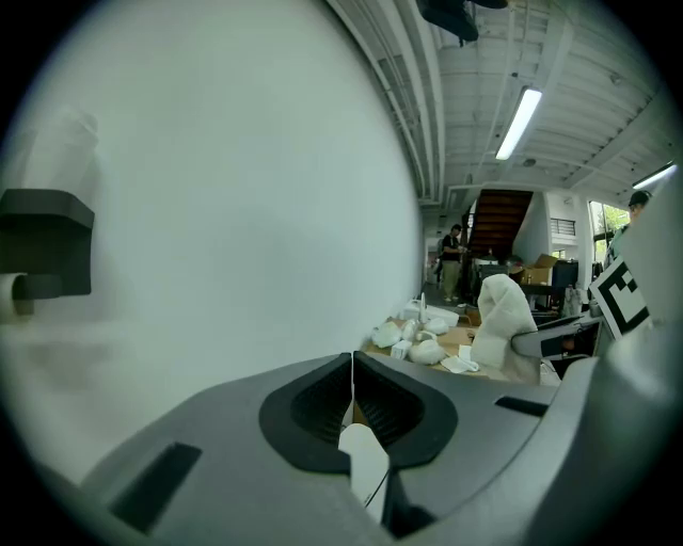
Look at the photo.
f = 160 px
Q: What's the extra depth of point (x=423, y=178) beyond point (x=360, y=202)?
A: 156.0 centimeters.
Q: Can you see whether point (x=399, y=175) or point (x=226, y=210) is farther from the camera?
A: Point (x=399, y=175).
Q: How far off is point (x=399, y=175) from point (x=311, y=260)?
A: 148.4 centimeters.
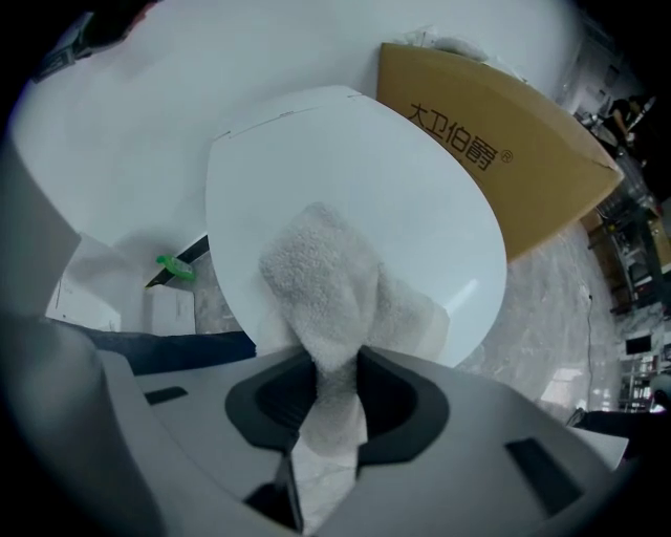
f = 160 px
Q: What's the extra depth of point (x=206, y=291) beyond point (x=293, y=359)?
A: 58.7 centimeters.
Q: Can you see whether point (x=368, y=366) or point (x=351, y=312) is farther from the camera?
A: Point (x=351, y=312).
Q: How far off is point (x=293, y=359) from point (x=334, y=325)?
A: 3.5 centimeters.
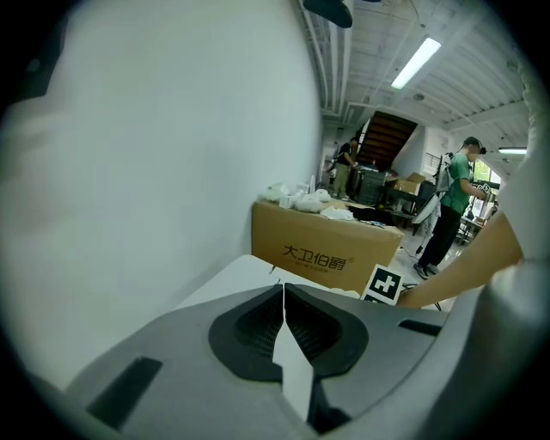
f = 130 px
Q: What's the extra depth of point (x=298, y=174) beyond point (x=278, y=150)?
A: 72.4 centimeters.
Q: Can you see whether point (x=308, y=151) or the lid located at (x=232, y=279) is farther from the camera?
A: Point (x=308, y=151).
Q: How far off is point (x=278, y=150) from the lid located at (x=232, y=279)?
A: 85.4 centimeters.
